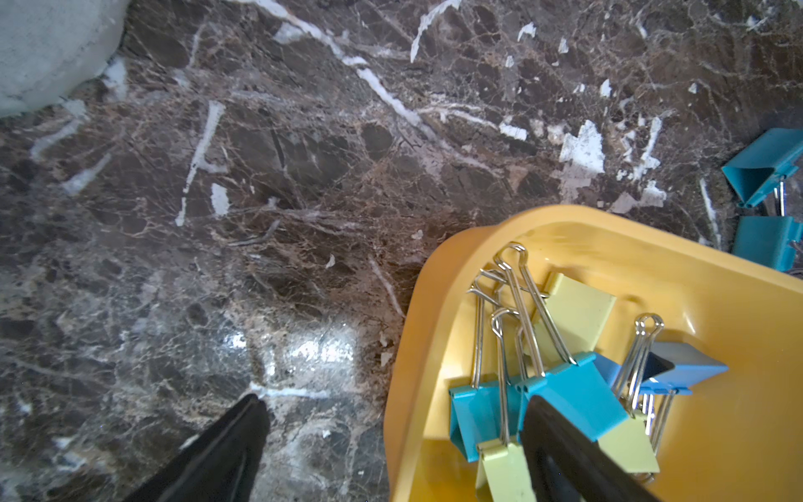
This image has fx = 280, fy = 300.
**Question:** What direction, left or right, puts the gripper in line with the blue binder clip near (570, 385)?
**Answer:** Right

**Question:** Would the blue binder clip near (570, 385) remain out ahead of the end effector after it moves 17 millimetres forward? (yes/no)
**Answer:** Yes

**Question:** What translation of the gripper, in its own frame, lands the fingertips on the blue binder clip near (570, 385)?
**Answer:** Right 87 millimetres, then down 31 millimetres, then forward 33 millimetres

